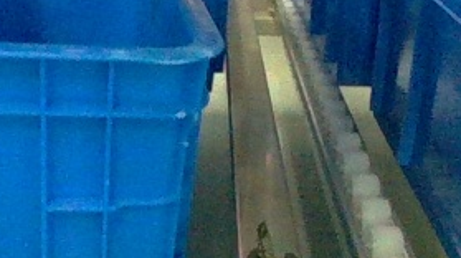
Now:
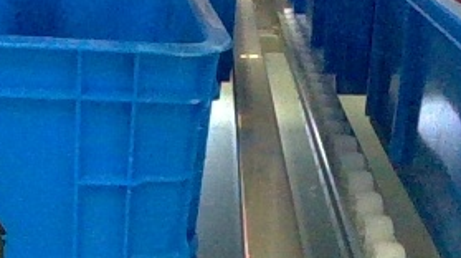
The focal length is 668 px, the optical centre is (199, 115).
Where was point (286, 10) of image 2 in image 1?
out of view
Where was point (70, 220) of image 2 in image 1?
[38, 251]
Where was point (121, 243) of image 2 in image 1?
out of view
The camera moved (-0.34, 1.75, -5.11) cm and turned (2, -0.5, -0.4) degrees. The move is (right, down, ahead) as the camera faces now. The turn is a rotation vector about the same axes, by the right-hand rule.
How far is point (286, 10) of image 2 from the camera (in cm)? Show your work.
Same point in image 1: out of view, so can't triangulate
Estimated depth ≈ 98.0 cm
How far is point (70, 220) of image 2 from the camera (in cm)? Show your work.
Same point in image 1: (38, 251)
Lens distortion: small
Corrected for the turn = (38, 251) rotated by (-2, 0.5, 0.4) degrees = (42, 274)
Parallax in y = 274 - 220 = 54 px
Pixels from centre = 274 - 115 = 159 px
Depth = (focal length × move down - pixels from centre × move ahead) / parallax = (668 × 1.75 - 159 × (-5.11)) / 54 = (1169 - (-812.49)) / 54 = 1981.49 / 54 = 36.7 cm
